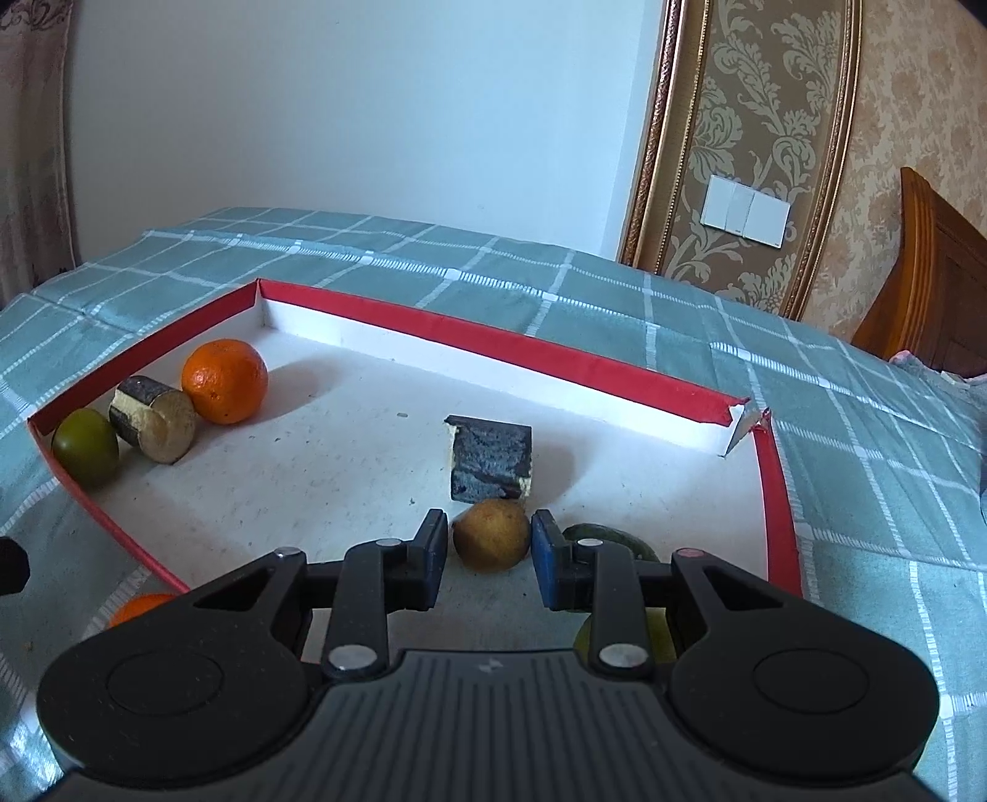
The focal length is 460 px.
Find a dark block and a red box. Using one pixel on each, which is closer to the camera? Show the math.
Dark block: pixel (491, 457), depth ≈ 16.6 cm
Red box: pixel (531, 352), depth ≈ 24.3 cm
Comparison: 16.6 < 24.3
Closer: dark block
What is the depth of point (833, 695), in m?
0.039
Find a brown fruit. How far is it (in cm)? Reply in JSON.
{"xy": [492, 534], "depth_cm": 13.5}
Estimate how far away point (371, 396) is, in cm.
23.6
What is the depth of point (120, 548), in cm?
13.5
